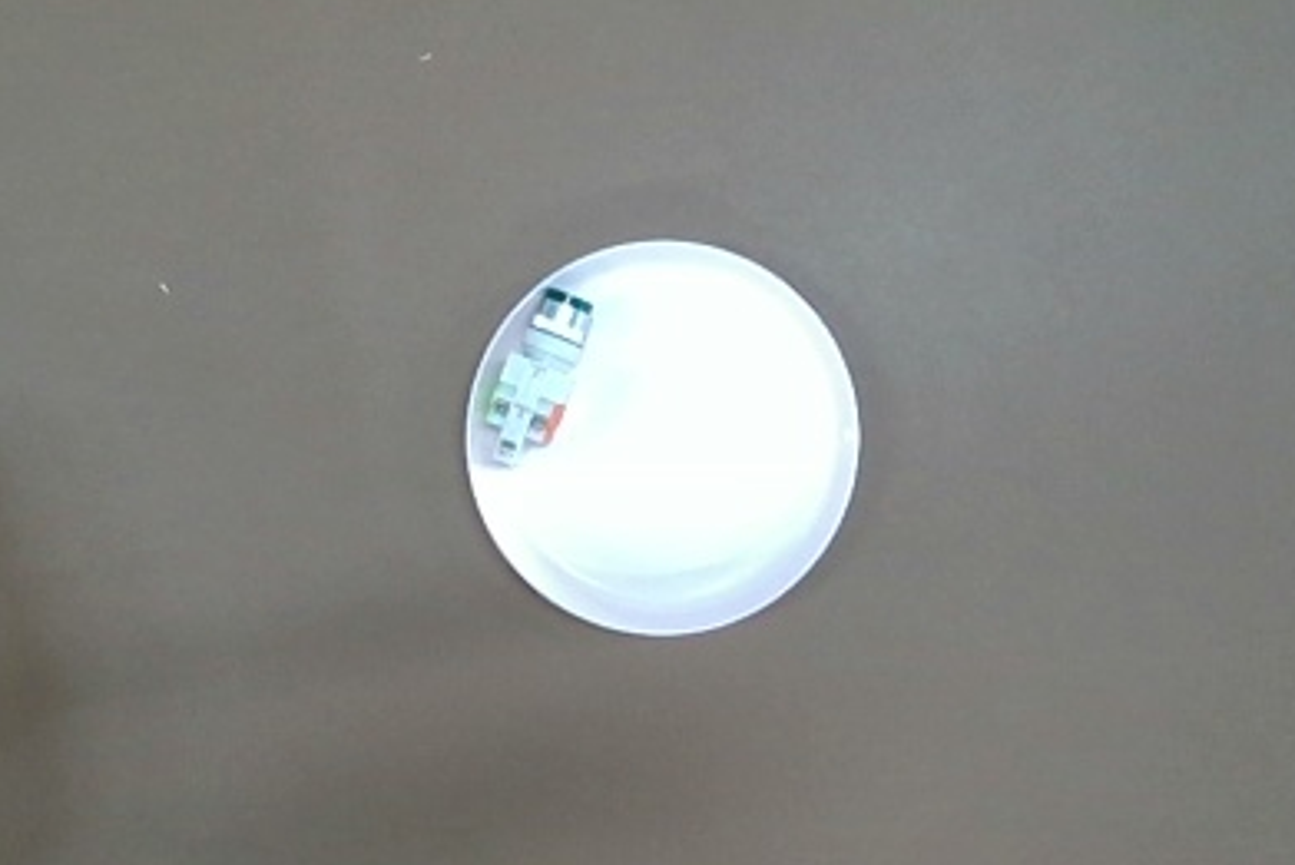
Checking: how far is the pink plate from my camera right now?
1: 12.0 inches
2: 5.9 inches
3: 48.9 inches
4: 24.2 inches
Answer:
4
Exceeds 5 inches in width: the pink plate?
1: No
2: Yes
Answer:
2
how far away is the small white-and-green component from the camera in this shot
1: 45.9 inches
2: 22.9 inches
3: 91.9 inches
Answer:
2
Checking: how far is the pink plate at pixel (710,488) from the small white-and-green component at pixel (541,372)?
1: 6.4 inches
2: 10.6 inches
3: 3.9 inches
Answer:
3
